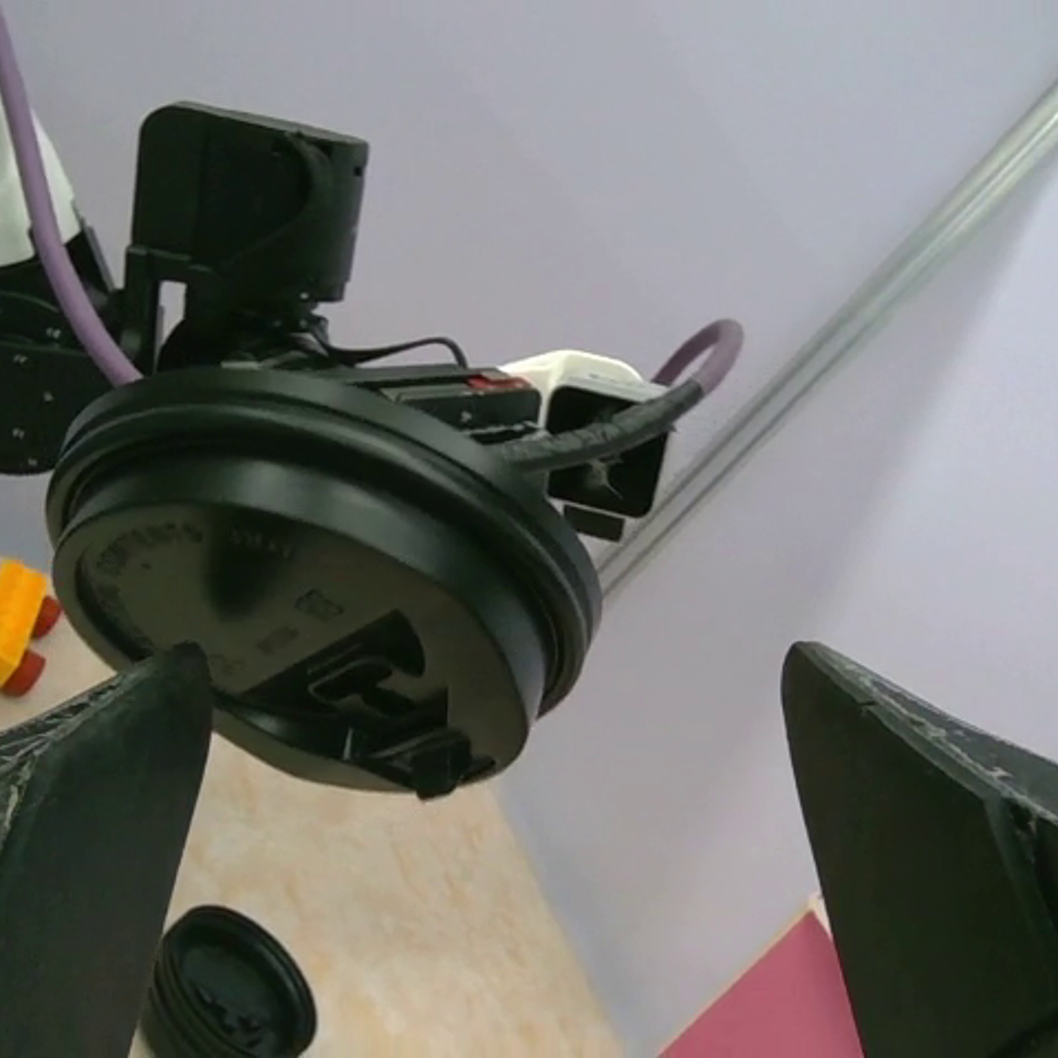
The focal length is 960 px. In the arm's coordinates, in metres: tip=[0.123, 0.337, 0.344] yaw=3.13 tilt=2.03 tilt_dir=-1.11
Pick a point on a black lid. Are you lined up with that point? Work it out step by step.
Black lid: at (228, 1001)
Where the gripper would land, going straight down: (497, 666)
Offset right in the picture ≈ 0.090 m, after correcting for the viewing angle (in raw pixels, the point is left of the landing spot)
Offset up in the picture ≈ 0.280 m, after correcting for the viewing angle (in raw pixels, the point is below the landing spot)
Picture right, in the arm's axes = (cos(yaw), sin(yaw)) = (cos(3.13), sin(3.13)) = (-1.000, 0.012)
Picture up, in the arm's axes = (-sin(yaw), cos(yaw)) = (-0.012, -1.000)
Move = offset right × picture right + offset up × picture up = 0.090 × (-1.000, 0.012) + 0.280 × (-0.012, -1.000) = (-0.093, -0.279) m
Target = tip + move = (0.123, 0.337) + (-0.093, -0.279) = (0.030, 0.058) m
Length of the move = √((-0.093)² + (-0.279)²) = 0.294 m
Lined up (within 0.02 m)? 0.294 ≥ 0.02, so no
